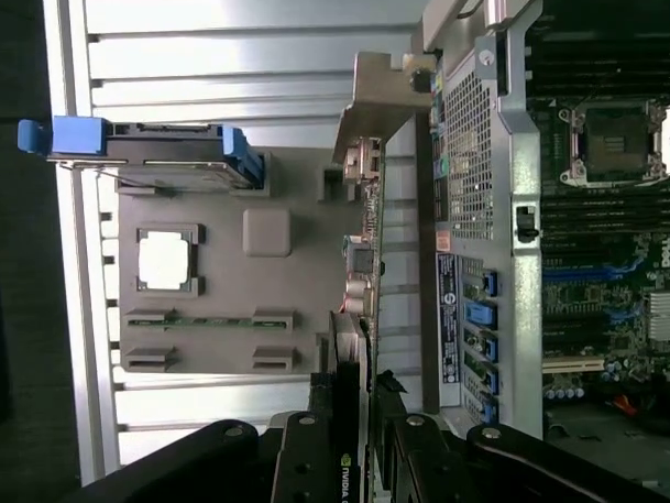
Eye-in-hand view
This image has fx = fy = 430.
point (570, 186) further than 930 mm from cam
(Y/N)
N
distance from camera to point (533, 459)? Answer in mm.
88 mm
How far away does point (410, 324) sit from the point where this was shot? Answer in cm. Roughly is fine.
41 cm
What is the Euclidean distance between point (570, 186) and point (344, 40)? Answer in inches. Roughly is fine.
10 in
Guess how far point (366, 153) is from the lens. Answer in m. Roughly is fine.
0.14 m
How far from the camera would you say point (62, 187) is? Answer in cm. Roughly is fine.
39 cm
